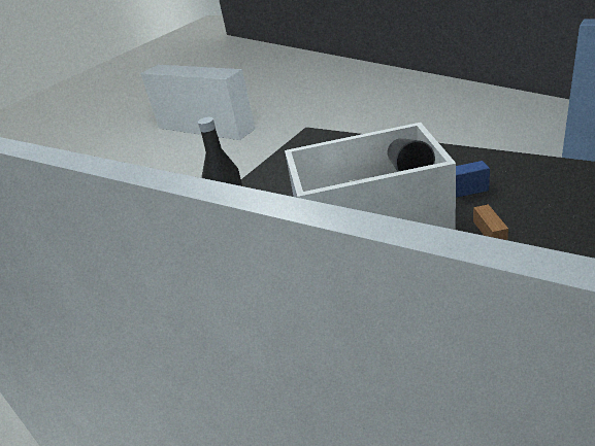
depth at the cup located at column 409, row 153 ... 1.154 m.
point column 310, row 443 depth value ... 0.396 m.
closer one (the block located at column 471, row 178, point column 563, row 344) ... Point column 563, row 344.
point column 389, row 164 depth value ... 1.189 m.
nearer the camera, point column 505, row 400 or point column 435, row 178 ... Point column 505, row 400.
